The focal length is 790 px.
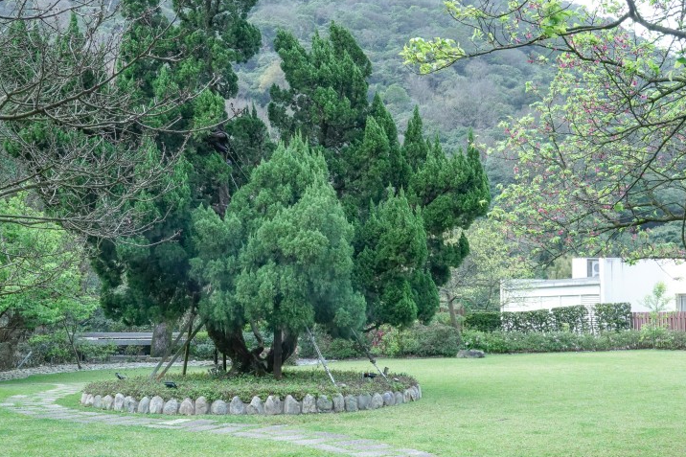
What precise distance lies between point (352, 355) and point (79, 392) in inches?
487

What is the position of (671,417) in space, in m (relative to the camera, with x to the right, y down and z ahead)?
(4.42, 2.55, 10.79)

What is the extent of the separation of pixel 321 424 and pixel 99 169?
665cm

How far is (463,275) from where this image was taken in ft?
103

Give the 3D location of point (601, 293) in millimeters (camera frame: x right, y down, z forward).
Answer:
(11943, 3018, 36886)

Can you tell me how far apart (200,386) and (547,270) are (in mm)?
33515

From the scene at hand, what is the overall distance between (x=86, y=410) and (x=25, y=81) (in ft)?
28.6

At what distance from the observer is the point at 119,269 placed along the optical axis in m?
13.2

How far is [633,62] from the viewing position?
212 inches

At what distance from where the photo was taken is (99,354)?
25241 mm

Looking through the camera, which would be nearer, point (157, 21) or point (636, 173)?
point (636, 173)

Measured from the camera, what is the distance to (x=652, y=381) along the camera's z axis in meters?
16.0

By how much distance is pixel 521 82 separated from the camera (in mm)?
41358

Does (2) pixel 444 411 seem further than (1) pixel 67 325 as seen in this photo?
No

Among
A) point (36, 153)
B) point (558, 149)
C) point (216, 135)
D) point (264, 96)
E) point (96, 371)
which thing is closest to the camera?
point (36, 153)

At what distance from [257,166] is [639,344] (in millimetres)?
19762

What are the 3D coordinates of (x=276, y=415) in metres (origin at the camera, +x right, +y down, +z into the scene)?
(-0.97, 2.72, 11.40)

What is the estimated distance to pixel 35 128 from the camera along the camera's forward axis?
10.3 meters

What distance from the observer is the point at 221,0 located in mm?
14302

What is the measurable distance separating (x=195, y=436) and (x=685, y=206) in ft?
21.0

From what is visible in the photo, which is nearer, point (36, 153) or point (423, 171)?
point (36, 153)

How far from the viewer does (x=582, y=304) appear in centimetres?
3615

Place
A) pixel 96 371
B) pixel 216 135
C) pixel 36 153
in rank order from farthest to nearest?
pixel 96 371 → pixel 216 135 → pixel 36 153
